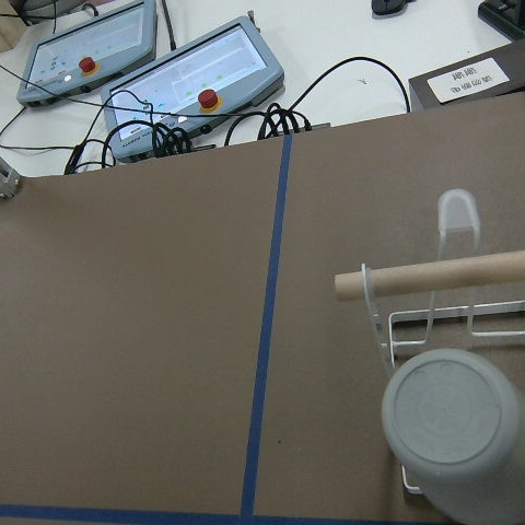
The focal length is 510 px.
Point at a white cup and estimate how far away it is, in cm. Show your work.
Pixel: (464, 431)
Edge pixels: (418, 482), (521, 394)
Size in pixels = √((521 − 418)² + (482 − 394)²) = 135 px
Actual size ≈ 5.7 cm
Depth = focal length × actual size ÷ size in pixels = 510 × 5.7 ÷ 135 = 21.5 cm
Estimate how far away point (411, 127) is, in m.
0.528
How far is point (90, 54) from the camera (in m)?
1.005
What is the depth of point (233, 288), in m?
0.482
